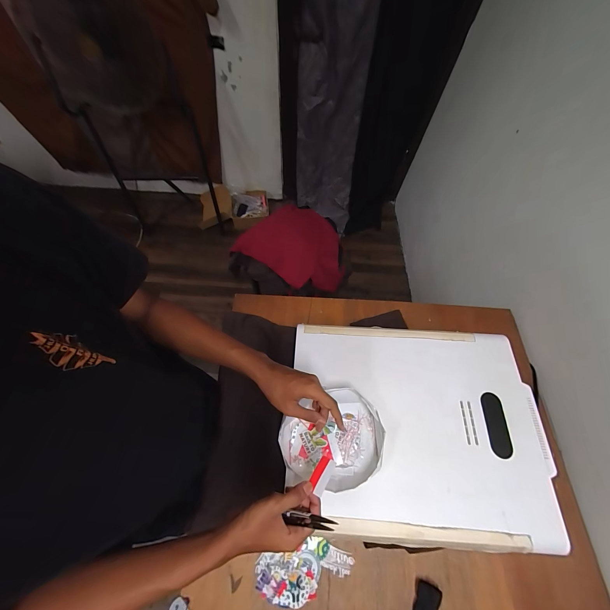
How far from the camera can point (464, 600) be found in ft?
1.832

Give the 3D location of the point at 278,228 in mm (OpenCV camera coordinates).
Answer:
(-113, -330, 1145)

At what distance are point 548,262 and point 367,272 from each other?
3.253 feet

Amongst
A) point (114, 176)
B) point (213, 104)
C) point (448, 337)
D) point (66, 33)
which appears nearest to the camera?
point (448, 337)

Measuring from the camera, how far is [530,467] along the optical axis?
1.675 ft

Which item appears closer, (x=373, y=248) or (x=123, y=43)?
(x=123, y=43)

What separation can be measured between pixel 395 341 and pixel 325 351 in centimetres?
16.7

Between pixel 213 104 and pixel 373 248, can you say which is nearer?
pixel 213 104

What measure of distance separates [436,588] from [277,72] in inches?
86.93

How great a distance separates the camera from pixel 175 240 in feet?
6.397

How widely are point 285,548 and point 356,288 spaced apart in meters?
1.582

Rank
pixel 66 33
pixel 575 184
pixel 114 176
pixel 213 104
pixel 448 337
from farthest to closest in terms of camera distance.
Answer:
pixel 114 176
pixel 213 104
pixel 575 184
pixel 66 33
pixel 448 337

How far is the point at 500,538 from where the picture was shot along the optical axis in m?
0.466

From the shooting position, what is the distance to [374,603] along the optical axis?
552 millimetres

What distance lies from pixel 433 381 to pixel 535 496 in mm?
251

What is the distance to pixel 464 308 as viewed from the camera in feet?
2.868

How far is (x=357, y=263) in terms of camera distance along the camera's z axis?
1977 millimetres

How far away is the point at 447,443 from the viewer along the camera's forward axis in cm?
53.7

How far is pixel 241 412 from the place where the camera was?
2.286ft

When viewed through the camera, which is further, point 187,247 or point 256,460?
point 187,247

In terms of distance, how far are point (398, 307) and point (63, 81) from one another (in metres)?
1.776

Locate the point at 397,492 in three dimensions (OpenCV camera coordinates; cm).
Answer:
(17.3, 35.4, 50.1)

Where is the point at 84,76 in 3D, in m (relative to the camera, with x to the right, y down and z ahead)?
(-0.952, -0.989, 1.147)
